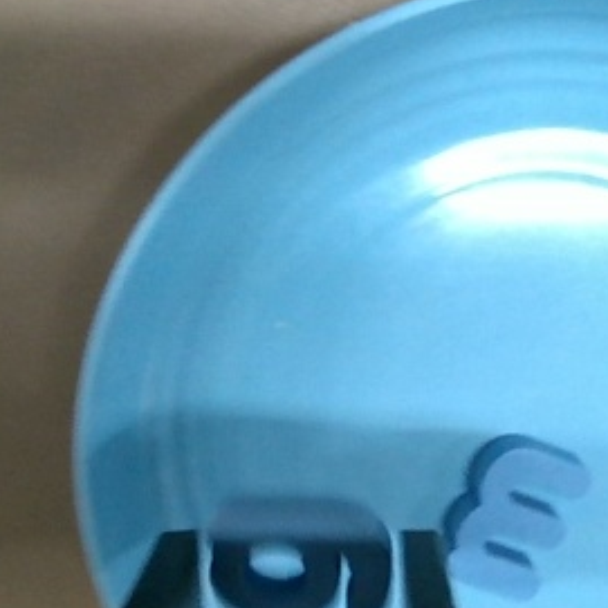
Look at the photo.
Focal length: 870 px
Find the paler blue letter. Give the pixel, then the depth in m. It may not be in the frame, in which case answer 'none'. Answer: (x=514, y=517), 0.20 m
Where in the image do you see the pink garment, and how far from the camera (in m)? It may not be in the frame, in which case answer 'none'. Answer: none
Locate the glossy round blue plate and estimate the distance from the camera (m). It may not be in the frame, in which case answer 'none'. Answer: (x=579, y=369), 0.19 m
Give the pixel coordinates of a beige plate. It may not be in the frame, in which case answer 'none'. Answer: none
